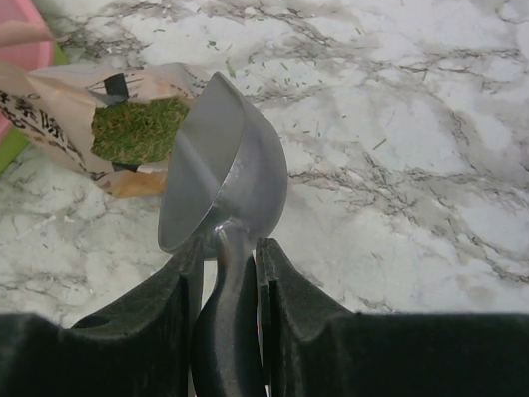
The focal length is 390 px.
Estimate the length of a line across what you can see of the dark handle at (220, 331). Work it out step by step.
True size ≈ 1.7 cm
Edge pixels: (194, 335), (255, 328)
Size in pixels = √((255 − 194)² + (335 − 328)²) = 61 px
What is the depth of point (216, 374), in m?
0.093
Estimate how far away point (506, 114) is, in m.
0.422
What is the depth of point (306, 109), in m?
0.457
